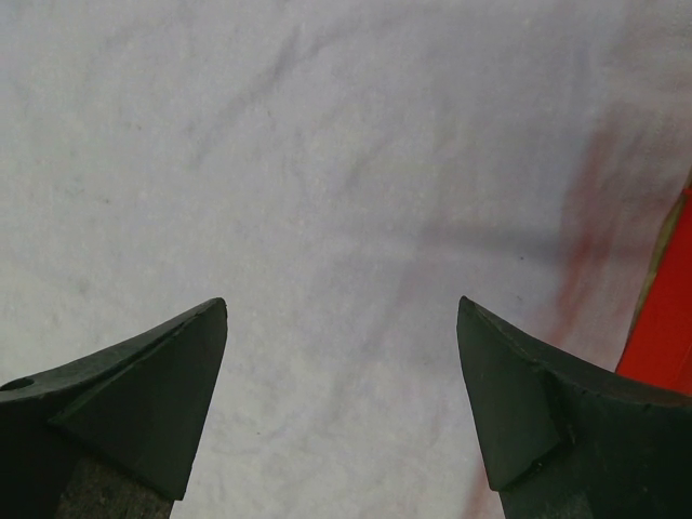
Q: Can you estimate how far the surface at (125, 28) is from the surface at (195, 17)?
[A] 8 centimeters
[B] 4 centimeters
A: [B]
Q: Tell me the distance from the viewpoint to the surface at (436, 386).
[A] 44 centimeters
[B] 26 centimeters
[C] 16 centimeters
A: [B]
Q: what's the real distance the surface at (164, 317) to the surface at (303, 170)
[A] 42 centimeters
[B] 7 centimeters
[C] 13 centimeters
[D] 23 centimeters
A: [C]
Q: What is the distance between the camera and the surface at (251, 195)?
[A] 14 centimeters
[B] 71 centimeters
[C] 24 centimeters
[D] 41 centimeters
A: [C]
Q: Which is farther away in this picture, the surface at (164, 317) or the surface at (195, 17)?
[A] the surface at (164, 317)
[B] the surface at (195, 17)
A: [A]
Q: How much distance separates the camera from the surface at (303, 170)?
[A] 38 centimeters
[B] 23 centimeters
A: [B]
